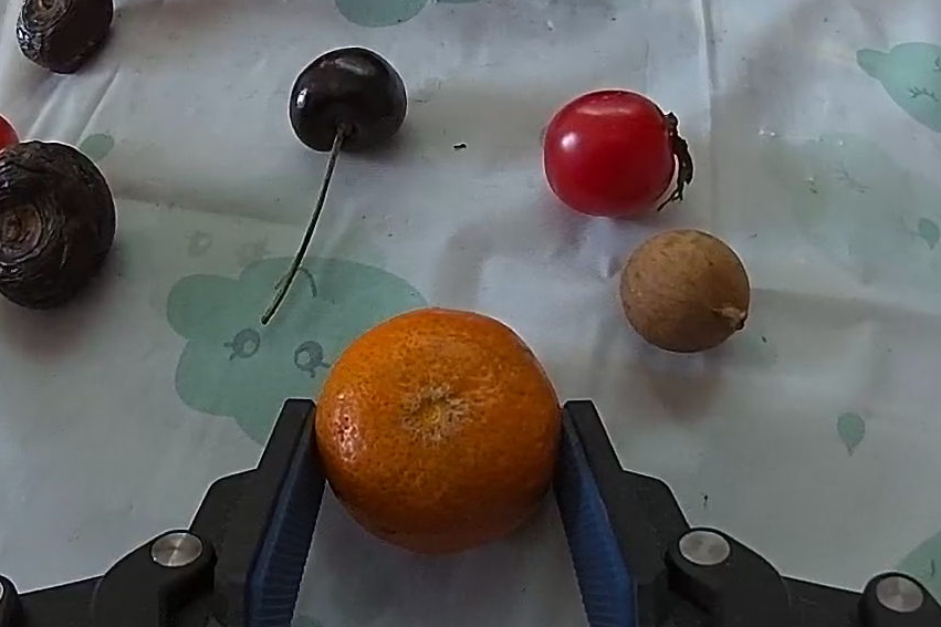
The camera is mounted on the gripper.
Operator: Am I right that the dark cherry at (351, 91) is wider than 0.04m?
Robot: No.
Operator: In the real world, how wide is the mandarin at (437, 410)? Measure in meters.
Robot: 0.039
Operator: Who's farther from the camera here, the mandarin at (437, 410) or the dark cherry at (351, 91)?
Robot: dark cherry
